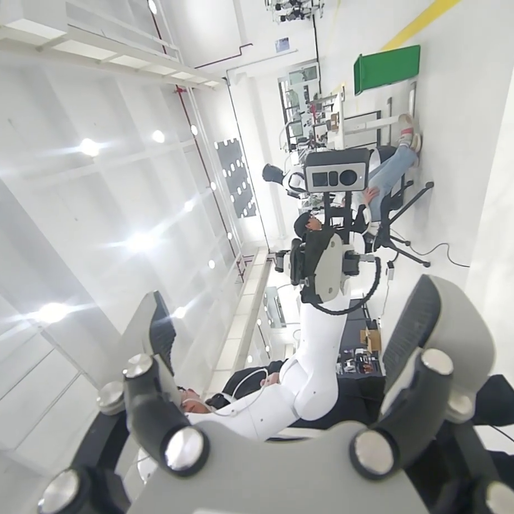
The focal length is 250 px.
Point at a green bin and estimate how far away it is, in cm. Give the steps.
Position in the image: (384, 68)
Endpoints: (353, 75), (419, 64)
Size in pixels = √((419 - 353)² + (75 - 64)²) = 67 px
Physical size ≈ 50.3 cm
Distance = focal length × physical size / size in pixels = 250 × 50.3 / 67 = 187.7 cm
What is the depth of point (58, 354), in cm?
338.3
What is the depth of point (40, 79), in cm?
351.8
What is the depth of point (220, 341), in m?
5.99
